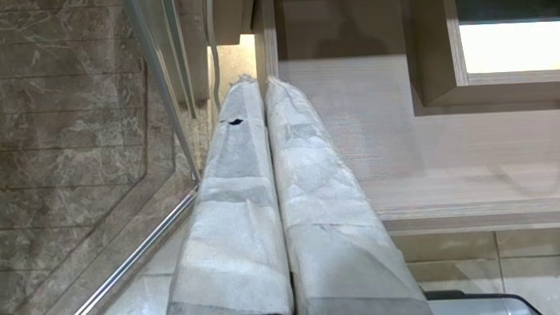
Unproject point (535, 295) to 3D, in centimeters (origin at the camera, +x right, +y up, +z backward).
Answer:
(47.1, -25.7, -103.5)

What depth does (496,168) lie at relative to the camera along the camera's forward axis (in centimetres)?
81.5

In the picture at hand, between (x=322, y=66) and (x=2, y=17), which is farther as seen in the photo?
(x=2, y=17)

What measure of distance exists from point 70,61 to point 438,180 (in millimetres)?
721

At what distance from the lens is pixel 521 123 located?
2.733 feet

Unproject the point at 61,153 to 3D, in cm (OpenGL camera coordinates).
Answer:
(-42.7, 0.4, -94.3)

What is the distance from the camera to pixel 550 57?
0.886m

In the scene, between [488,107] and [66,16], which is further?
[66,16]

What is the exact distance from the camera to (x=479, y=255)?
103.7 cm

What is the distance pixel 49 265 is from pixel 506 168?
79.1 centimetres

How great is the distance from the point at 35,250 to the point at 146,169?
0.251 m

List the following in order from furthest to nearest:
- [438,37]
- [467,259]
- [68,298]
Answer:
[467,259]
[68,298]
[438,37]

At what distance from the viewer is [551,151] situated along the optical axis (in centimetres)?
83.0

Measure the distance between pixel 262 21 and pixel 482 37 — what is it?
0.414 metres

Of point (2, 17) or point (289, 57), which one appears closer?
point (289, 57)

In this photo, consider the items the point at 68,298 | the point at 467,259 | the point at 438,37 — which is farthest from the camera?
the point at 467,259

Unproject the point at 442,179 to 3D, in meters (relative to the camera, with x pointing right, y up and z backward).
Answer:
(0.240, -0.032, -0.802)

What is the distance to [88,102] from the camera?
96.8 centimetres

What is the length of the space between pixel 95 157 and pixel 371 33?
557mm

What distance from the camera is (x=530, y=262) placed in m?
1.047

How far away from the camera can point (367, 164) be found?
790 millimetres

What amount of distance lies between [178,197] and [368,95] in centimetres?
40.1

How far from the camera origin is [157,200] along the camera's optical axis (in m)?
0.949
